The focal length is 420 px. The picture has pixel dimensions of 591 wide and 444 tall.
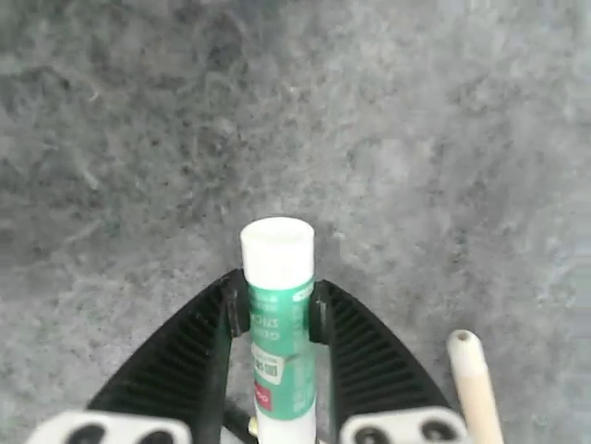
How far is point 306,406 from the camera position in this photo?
13.5cm

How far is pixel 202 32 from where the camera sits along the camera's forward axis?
108 millimetres

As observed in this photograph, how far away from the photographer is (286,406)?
132mm

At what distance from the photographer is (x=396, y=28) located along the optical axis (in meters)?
0.111

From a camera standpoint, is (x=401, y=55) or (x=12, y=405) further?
(x=12, y=405)

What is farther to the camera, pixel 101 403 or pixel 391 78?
pixel 391 78

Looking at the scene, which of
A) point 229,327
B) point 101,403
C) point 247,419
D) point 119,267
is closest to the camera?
point 101,403

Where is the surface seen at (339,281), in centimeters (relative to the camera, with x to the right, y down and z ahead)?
(1.2, 2.0, 14.1)

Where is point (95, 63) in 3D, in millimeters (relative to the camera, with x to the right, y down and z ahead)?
(-54, -41, 108)

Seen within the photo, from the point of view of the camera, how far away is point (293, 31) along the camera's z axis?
4.31 inches

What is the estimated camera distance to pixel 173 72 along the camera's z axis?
11.1cm

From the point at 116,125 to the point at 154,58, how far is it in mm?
21

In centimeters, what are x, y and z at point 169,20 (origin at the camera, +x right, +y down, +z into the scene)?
(-3.4, -5.1, 10.6)

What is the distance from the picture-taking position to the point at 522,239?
14.1 centimetres

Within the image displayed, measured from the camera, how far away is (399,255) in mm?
139

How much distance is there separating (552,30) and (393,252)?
0.255 feet

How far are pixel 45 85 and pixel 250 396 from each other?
0.121 metres

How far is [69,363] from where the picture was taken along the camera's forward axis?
0.471ft

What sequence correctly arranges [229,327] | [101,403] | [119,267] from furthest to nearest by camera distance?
[119,267] > [229,327] > [101,403]

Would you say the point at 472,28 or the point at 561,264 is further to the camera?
the point at 561,264

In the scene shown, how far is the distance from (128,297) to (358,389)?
0.280ft

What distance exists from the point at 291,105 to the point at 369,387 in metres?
0.075

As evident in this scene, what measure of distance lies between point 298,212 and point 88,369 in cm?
9.2
